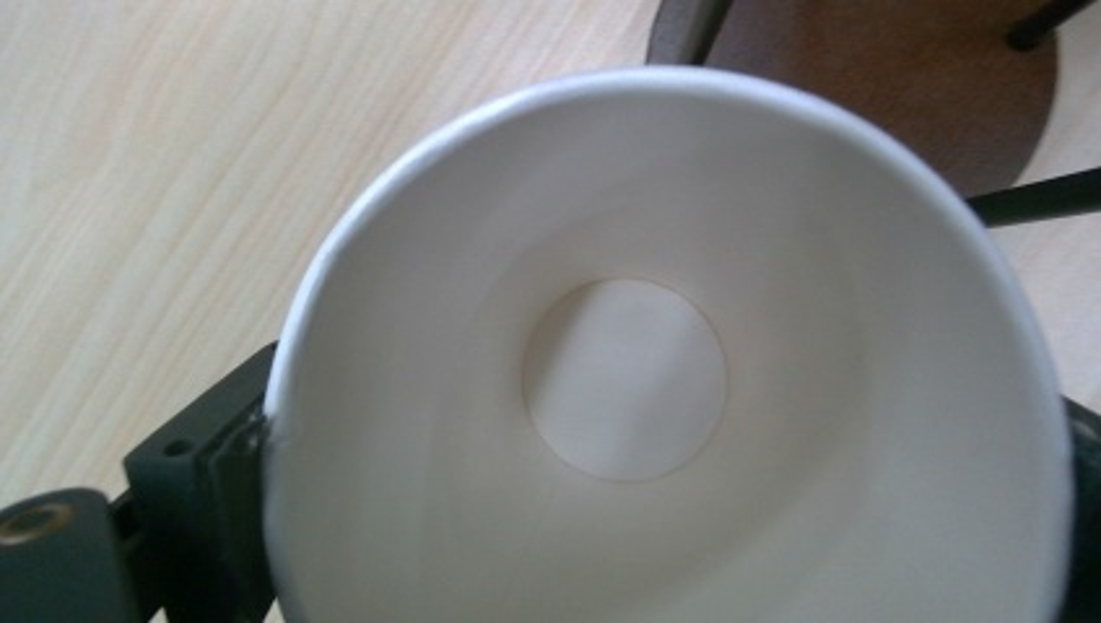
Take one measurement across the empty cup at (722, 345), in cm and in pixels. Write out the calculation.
True span ≈ 8.1 cm
Endpoints: (281, 345), (1042, 345)
Span in the image = 1042 - 281 = 761 px
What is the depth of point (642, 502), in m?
0.15
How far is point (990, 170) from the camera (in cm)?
14.9
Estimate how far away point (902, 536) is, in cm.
7.4
